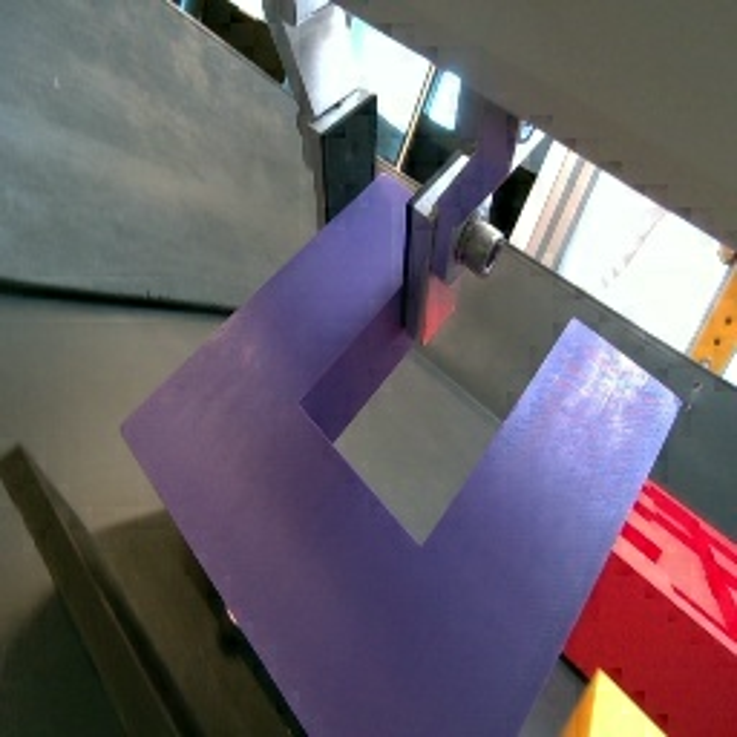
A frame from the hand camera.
Depth-wise, how much farther is the surface at (133, 390) than the surface at (361, 565)?
Answer:
My estimate is 3.7 in.
Which is closest to the camera between the surface at (208, 513) and the surface at (436, 358)?
Answer:
The surface at (208, 513) is in front.
Calculate the distance from the surface at (133, 390) to the surface at (329, 110).
Answer:
5.6 in or so.
Which is at a greater distance from the camera, the surface at (620, 479) or the surface at (329, 110)?
Answer:
Looks like the surface at (329, 110).
Please verify whether the lens is less than 8 in from the surface at (571, 401).
Answer:
Yes.
Q: distance between the surface at (620, 479) and the surface at (361, 565)?
Answer:
About 3.4 in.
